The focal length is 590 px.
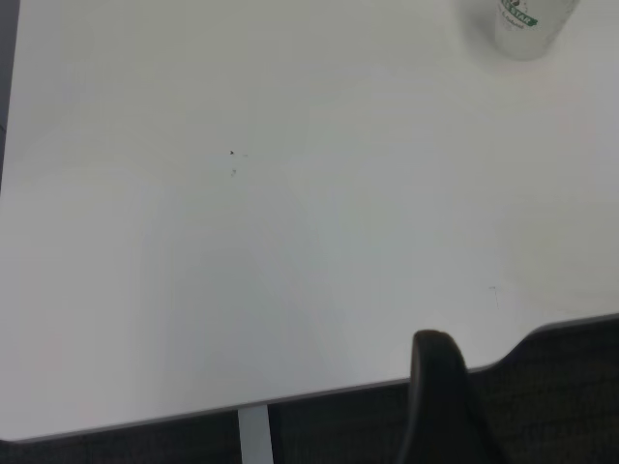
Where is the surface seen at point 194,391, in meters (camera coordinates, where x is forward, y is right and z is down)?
(0.475, -0.097, 0.122)

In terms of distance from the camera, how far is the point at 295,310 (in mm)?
499

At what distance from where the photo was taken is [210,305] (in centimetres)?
50.5

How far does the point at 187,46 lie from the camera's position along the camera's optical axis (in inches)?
24.68

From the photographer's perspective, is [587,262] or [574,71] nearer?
[587,262]

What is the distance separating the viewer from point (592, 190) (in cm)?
52.8

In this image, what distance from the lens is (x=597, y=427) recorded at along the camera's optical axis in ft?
4.408

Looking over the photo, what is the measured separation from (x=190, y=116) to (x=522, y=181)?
323 millimetres

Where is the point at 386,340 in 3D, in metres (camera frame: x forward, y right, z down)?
(0.483, 0.057, 0.083)

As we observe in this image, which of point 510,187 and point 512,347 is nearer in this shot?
point 512,347

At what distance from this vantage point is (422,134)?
1.852 feet

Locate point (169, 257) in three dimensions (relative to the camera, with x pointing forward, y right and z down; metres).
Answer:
(0.526, -0.130, 0.016)

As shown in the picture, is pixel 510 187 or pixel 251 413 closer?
pixel 510 187

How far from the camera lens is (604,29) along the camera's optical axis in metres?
0.602

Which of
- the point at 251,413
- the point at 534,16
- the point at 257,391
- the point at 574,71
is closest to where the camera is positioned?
the point at 257,391

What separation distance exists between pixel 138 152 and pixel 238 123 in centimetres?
10.0

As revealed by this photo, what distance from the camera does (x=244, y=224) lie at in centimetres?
53.6

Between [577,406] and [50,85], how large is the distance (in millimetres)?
1266

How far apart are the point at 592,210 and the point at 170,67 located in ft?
1.412

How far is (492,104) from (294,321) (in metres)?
0.284

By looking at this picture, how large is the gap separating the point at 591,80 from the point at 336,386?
1.256 feet

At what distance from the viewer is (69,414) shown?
18.60 inches

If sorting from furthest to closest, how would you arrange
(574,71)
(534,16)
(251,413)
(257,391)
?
1. (251,413)
2. (574,71)
3. (534,16)
4. (257,391)
